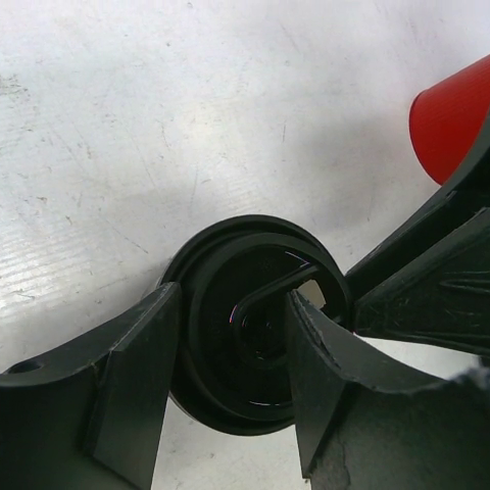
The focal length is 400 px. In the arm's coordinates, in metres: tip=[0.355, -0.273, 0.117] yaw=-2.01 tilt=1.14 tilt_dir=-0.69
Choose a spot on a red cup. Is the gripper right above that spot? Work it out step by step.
Red cup: pixel (448, 111)
Going straight down, the gripper lands at: (230, 295)
Error right in the picture: about 0.239 m
Error up in the picture: about 0.176 m
Picture right, in the arm's axes = (cos(yaw), sin(yaw)) = (cos(-2.01), sin(-2.01)) = (-0.425, -0.905)
Picture up, in the arm's axes = (-sin(yaw), cos(yaw)) = (0.905, -0.425)
Move = error right * picture right + error up * picture up = 0.239 * (-0.425, -0.905) + 0.176 * (0.905, -0.425) = (0.058, -0.291) m
Goal = tip + move = (0.355, -0.273) + (0.058, -0.291) = (0.413, -0.564) m
Length of the move = sqrt(0.058^2 + (-0.291)^2) = 0.297 m
Lined up (within 0.02 m)? 0.297 >= 0.02, so no
